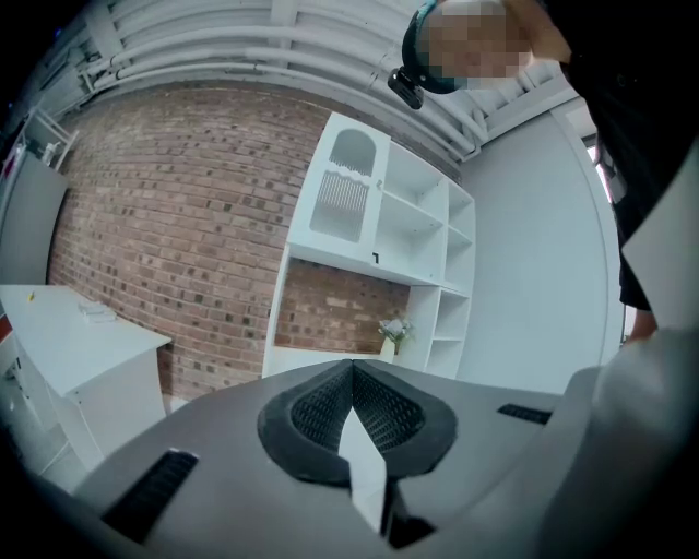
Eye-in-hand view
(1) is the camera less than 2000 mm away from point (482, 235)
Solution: yes
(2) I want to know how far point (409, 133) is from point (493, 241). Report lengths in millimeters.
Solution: Straight line: 1173 mm.
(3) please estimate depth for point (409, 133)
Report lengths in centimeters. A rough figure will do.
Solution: Roughly 115 cm from the viewpoint.
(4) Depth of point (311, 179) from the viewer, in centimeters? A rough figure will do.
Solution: I'd say 52 cm.
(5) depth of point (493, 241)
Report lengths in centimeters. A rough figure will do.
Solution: Close to 104 cm.
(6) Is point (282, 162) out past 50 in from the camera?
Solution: no
